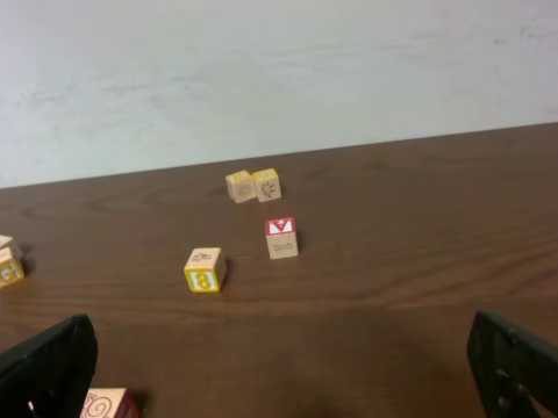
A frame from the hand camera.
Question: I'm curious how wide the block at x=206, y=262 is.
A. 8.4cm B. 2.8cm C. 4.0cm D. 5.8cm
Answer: C

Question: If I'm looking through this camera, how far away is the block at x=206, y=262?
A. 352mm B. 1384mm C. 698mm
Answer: A

